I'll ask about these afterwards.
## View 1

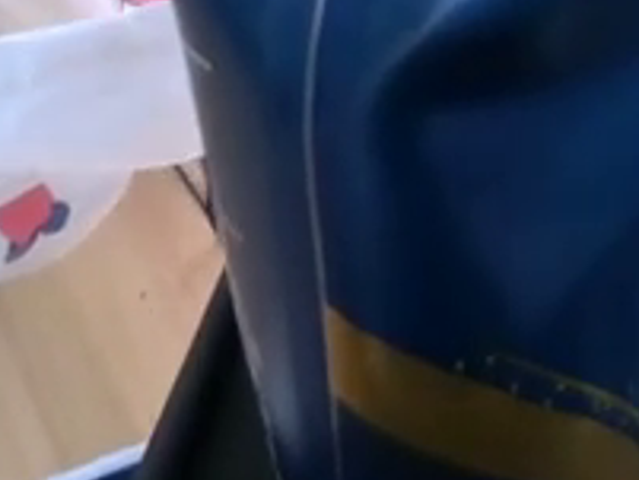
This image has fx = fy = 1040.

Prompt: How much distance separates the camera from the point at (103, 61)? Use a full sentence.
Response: The distance between the lens and the point at (103, 61) is 8.4 inches.

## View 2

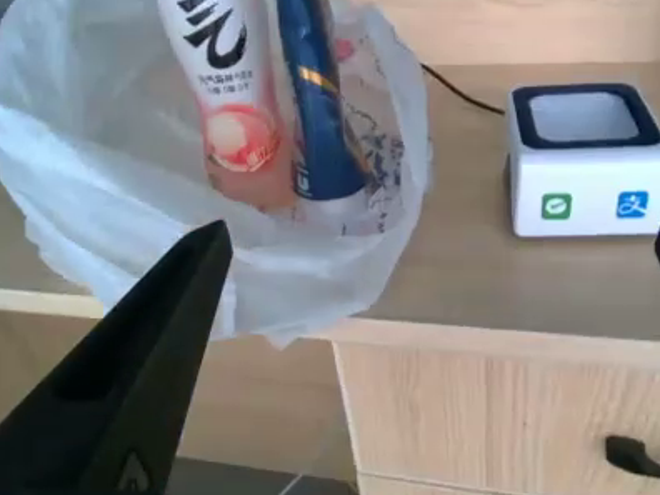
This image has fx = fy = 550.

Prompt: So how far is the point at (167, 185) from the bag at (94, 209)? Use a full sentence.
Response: In the real scene, the point at (167, 185) and the bag at (94, 209) are separated by 1.3 inches, point to point.

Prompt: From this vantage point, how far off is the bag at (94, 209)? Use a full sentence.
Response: The bag at (94, 209) has a depth from the camera of 10.8 inches.

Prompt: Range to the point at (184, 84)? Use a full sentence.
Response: The photo places the point at (184, 84) at a depth of 16.8 inches.

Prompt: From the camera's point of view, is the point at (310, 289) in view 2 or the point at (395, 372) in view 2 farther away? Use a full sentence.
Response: Of the two, the point at (395, 372) in view 2 and the point at (310, 289) in view 2, the farther is the point at (395, 372) in view 2.

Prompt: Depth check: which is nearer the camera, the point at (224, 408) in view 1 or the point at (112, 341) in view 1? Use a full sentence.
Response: Of the point at (224, 408) in view 1 and the point at (112, 341) in view 1, nearest the camera position is the point at (224, 408) in view 1.

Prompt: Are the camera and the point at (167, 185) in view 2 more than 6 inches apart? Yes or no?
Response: Yes

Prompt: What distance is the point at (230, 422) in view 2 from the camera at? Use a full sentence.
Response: The distance from the camera to the point at (230, 422) in view 2 is 54.5 inches.

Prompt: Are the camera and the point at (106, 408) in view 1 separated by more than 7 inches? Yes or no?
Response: Yes

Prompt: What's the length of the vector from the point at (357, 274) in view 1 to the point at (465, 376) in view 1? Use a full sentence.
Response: The segment joining the point at (357, 274) in view 1 and the point at (465, 376) in view 1 has a length of 0.4 inches.

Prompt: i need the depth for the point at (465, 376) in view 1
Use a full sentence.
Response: The photo places the point at (465, 376) in view 1 at a depth of 2.4 inches.

